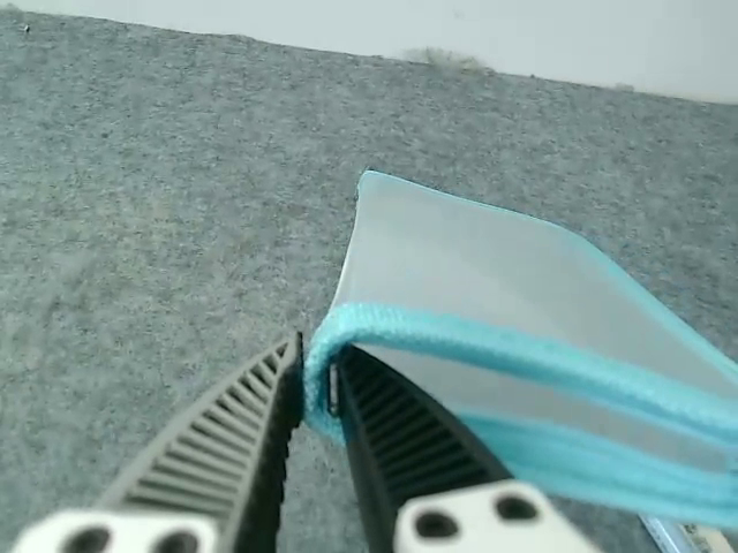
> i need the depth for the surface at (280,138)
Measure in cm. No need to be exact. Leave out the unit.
38
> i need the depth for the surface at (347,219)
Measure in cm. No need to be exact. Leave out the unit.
33
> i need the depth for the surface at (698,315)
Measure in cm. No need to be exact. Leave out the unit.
30
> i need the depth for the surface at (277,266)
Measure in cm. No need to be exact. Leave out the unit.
30
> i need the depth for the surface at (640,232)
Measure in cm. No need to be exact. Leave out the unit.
34
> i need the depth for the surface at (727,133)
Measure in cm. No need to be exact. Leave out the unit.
43
